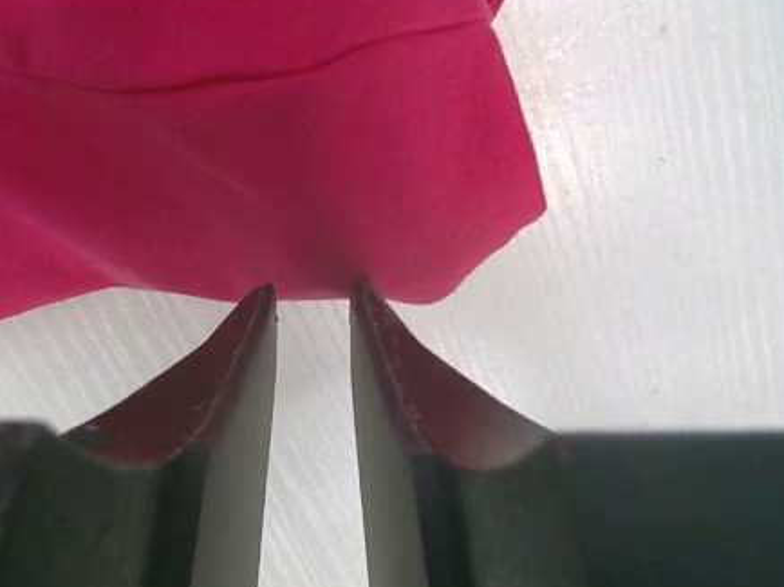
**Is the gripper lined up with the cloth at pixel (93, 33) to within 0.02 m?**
No.

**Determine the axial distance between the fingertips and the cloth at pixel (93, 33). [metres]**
About 0.039 m.

